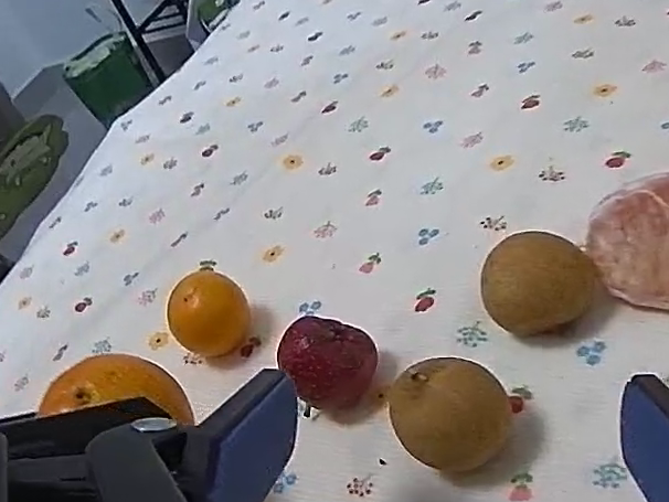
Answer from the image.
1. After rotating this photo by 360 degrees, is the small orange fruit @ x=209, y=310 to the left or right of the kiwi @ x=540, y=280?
left
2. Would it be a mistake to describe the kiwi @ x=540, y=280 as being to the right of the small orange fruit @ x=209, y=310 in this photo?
no
